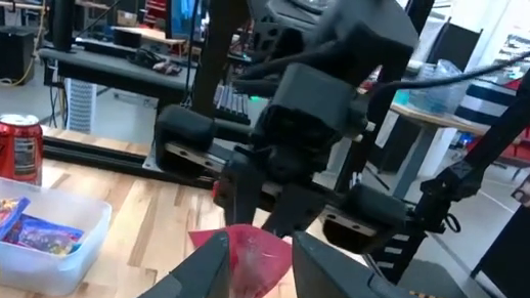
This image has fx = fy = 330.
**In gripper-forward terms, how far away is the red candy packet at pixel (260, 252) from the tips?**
0.4 inches

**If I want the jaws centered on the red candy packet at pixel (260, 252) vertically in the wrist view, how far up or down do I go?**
Down 0.3 inches

